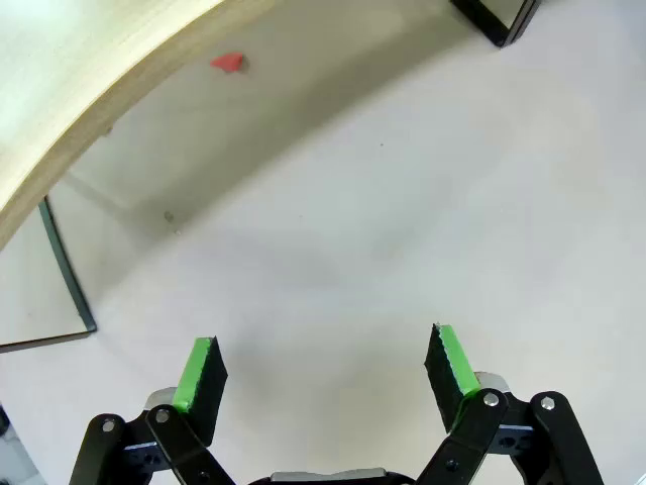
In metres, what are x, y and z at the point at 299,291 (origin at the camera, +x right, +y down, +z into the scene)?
(-0.017, 0.028, 0.239)

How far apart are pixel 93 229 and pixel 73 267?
39mm

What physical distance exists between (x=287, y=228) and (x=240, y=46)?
6.03 inches

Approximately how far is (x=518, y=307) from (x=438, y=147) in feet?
0.40

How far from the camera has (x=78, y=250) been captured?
0.856ft

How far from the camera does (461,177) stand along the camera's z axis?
233 millimetres

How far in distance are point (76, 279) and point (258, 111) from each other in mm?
205

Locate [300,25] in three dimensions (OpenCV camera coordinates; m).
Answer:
(-0.020, -0.175, 0.252)

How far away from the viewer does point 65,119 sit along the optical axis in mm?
85

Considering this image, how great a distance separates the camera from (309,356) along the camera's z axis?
236mm

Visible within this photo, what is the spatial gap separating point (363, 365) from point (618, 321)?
200 mm

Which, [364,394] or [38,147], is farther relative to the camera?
[364,394]

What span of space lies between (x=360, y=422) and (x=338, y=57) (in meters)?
0.26

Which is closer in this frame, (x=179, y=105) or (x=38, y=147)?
(x=38, y=147)

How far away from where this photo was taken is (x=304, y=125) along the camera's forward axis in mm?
246

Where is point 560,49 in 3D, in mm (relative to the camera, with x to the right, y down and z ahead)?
(197, -167, 230)

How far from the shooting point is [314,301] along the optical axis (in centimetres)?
23.8

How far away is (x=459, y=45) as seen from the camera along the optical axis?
9.40 inches

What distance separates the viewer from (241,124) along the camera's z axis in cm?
25.1

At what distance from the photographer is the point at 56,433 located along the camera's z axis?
25.5 cm
